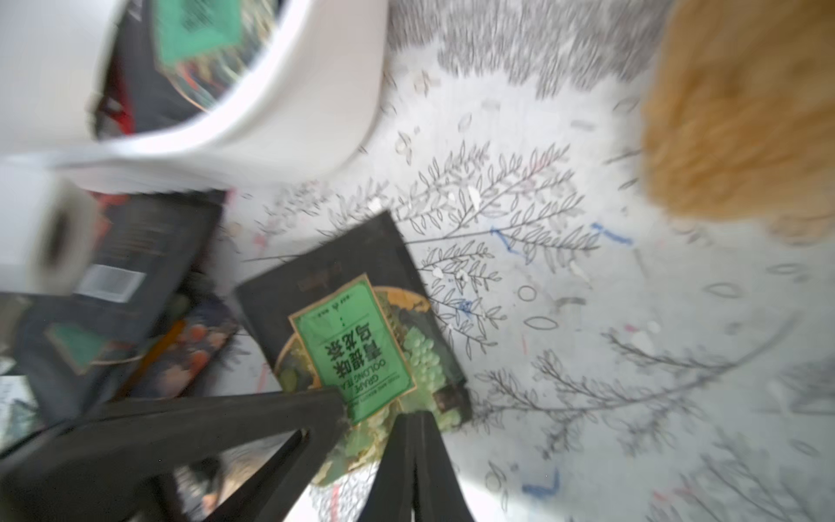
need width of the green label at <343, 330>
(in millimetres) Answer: Around 35 millimeters.
